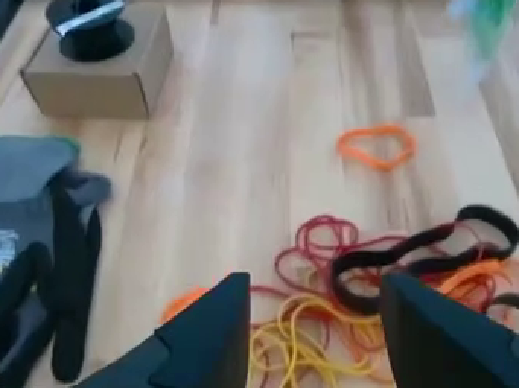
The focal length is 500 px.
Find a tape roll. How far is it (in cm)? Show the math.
Location: (87, 25)
Opposite edges: (59, 34), (121, 13)
Size in the image = √((121 − 59)² + (34 − 13)²) = 65 px
Real size ≈ 5.3 cm
Distance from the camera = focal length × real size / size in the image = 500 × 5.3 / 65 = 40.8 cm
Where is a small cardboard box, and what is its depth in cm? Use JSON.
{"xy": [111, 87], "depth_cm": 42.4}
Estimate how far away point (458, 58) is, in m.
0.487
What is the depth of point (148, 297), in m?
0.342
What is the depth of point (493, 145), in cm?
41.5
